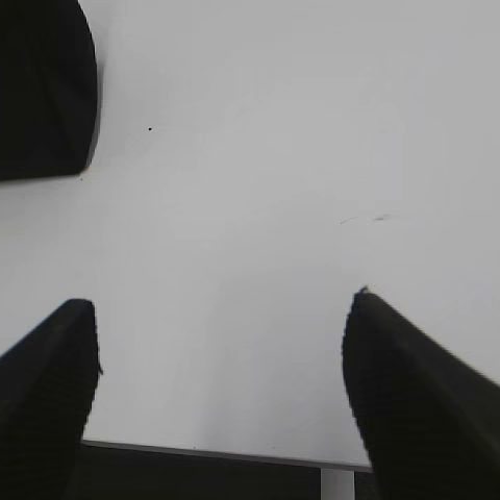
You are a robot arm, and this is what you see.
**Question:** What's the approach-axis offset to the bag at pixel column 7, row 84 from the fingertips?
1: 11 inches
2: 5 inches
3: 24 inches
**Answer:** 1

**Question:** From the wrist cam's point of view, where is the bag at pixel column 7, row 84 relative to the gripper's aim, horizontally and vertically?
1: 6 inches to the right, 1 inch up
2: 6 inches to the left, 1 inch up
**Answer:** 2

